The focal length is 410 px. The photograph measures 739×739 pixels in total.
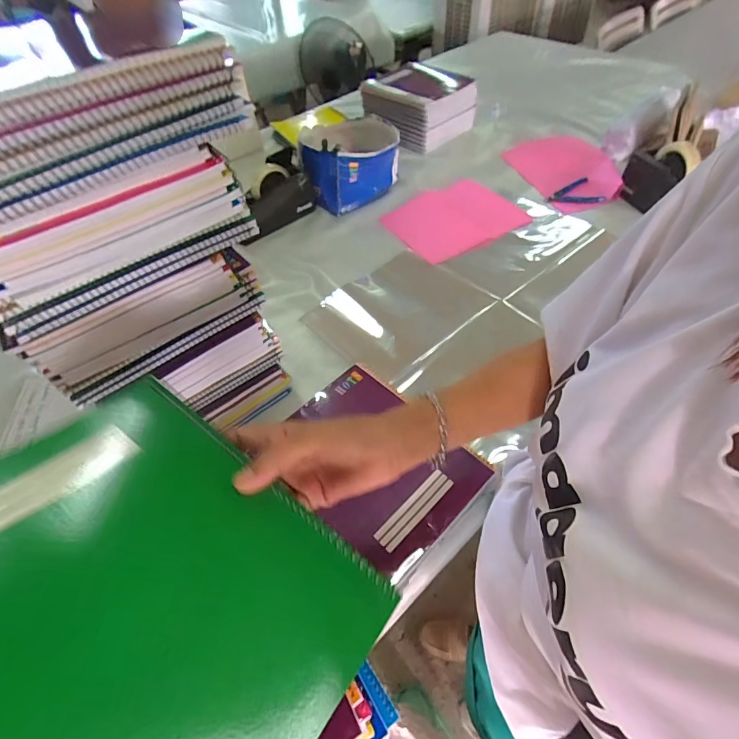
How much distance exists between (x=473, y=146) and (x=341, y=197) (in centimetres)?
41.6

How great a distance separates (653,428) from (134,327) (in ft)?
1.483

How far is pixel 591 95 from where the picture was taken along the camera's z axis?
1.122 metres

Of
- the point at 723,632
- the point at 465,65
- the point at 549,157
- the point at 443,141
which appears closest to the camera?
the point at 723,632

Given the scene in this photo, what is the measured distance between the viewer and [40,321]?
1.194 feet

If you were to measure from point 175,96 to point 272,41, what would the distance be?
67.36 inches

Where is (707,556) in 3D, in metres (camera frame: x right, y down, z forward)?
(0.152, 0.084, 0.184)

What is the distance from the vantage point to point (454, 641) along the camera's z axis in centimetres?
106.1

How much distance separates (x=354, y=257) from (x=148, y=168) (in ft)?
1.779

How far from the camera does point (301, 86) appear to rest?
1879 mm

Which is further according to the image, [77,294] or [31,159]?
[77,294]

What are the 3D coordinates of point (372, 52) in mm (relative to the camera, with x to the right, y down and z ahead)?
(13, -1407, 1813)

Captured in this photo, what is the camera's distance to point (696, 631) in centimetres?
17.8

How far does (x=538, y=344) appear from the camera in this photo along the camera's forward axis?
40.6cm

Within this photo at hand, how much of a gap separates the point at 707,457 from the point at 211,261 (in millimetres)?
431

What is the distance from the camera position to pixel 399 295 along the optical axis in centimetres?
75.1

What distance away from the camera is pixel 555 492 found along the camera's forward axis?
0.973ft

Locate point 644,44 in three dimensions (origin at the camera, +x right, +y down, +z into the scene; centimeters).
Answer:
(98.9, -116.9, 147.0)

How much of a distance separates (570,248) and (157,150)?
2.460ft

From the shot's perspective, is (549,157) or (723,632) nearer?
(723,632)

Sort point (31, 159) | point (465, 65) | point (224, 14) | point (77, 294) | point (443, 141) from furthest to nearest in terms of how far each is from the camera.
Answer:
point (224, 14) → point (465, 65) → point (443, 141) → point (77, 294) → point (31, 159)

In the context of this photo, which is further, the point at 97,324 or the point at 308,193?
the point at 308,193

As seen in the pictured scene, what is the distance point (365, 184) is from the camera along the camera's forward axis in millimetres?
879
